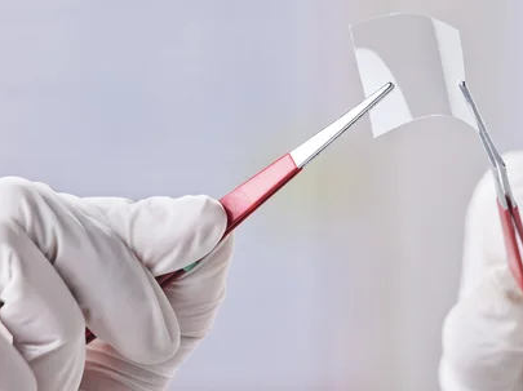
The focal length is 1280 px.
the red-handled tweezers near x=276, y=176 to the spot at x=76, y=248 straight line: 2.6 inches
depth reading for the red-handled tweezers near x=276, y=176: 15.7 inches
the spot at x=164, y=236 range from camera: 15.7 inches
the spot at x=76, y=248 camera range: 15.5 inches
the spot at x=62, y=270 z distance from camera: 15.5 inches
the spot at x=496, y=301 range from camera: 17.9 inches
